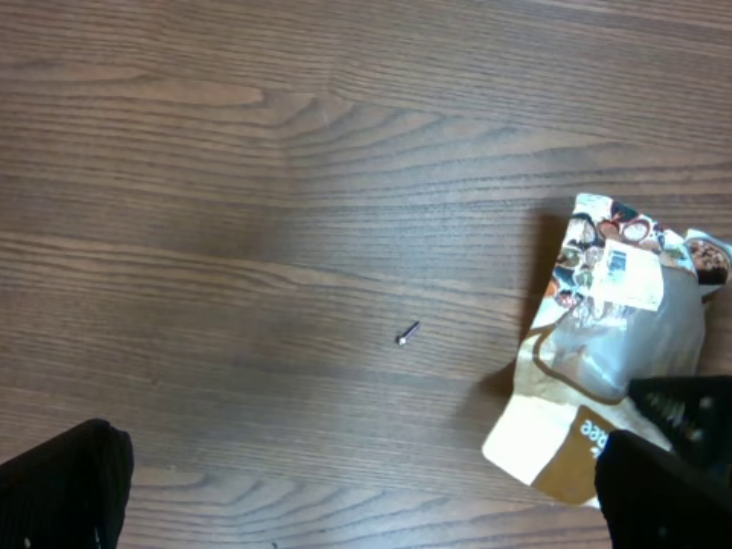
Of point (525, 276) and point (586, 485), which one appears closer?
point (586, 485)

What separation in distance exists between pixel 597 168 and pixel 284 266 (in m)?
0.244

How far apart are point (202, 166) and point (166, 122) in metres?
0.040

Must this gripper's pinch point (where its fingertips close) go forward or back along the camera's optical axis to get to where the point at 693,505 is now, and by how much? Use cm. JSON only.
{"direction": "back", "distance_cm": 2.5}

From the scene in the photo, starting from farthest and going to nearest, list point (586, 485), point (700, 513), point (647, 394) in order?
point (647, 394) → point (586, 485) → point (700, 513)

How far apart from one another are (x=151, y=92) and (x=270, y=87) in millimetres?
85

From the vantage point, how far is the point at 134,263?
14.02 inches

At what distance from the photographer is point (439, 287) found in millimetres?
370

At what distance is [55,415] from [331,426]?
0.668 feet

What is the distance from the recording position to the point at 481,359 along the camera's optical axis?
375 mm

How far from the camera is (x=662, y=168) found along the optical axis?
14.75 inches

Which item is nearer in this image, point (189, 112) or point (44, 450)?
point (44, 450)

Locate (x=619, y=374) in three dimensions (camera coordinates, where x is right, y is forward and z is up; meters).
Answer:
(0.182, 0.355, -0.072)

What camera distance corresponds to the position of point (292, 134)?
35.8 centimetres

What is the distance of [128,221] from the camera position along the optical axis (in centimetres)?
35.4

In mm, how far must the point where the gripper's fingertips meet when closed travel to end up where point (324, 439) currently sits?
292

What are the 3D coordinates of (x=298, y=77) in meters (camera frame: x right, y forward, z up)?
(-0.049, 0.356, 0.142)

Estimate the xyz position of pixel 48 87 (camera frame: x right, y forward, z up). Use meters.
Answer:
(-0.226, 0.346, 0.133)

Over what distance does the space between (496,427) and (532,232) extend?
145 mm

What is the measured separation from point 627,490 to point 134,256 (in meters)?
0.347

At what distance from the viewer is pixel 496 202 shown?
0.369m

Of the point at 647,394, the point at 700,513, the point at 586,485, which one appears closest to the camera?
the point at 700,513

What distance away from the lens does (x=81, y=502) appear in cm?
8.4

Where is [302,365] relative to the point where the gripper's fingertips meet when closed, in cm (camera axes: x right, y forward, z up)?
(-4.5, 27.2, -3.3)

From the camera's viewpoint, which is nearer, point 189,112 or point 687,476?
point 687,476

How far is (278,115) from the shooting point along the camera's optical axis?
35.6 centimetres

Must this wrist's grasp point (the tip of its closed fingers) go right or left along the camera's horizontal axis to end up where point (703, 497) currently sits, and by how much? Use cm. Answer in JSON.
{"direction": "right", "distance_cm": 4.9}
